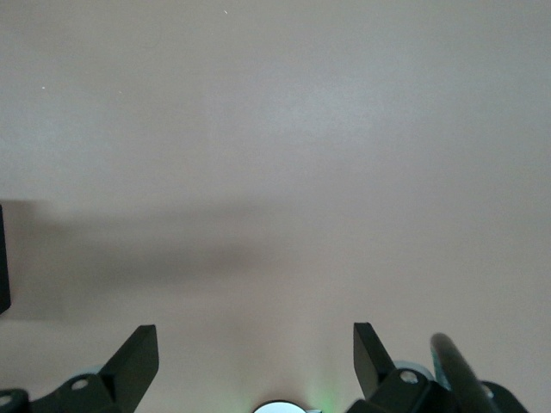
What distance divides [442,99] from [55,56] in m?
0.71

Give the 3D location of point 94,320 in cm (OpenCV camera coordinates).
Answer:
(-38.2, 23.5, 68.8)

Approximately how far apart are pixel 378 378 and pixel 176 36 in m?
0.64

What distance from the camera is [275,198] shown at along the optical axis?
0.64 meters

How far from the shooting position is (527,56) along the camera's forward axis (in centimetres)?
60.0

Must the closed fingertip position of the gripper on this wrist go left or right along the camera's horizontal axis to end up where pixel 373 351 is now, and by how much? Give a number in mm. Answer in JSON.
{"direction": "right", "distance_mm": 46}

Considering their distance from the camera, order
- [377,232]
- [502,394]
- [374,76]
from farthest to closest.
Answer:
[377,232]
[374,76]
[502,394]

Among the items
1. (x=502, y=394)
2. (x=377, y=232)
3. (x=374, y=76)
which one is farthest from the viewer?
(x=377, y=232)

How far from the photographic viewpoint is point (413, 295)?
2.225 feet

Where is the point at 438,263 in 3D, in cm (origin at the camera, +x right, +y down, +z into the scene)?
(32.4, 11.2, 66.7)

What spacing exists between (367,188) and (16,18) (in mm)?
704

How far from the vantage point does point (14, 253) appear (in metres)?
0.66

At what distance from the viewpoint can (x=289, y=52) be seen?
599 millimetres

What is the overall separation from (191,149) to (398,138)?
1.279ft

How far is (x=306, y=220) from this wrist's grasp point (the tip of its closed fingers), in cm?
49.4

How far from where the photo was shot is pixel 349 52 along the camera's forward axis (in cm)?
59.9

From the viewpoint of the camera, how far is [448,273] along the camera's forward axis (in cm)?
67.0

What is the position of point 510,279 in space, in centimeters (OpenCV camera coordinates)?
(47.3, 14.5, 67.2)

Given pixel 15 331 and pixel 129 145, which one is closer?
pixel 129 145

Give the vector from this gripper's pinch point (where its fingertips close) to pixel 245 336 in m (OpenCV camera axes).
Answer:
(-0.056, 0.210, 0.530)

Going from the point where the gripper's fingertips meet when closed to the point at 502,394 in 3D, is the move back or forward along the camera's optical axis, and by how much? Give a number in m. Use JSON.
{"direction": "back", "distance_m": 0.071}

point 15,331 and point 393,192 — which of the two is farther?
point 15,331

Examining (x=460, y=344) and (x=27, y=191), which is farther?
(x=460, y=344)

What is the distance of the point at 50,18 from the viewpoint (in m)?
0.59

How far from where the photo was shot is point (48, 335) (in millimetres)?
693

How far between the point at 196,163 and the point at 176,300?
28.3cm

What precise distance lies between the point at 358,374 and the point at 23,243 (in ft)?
2.46
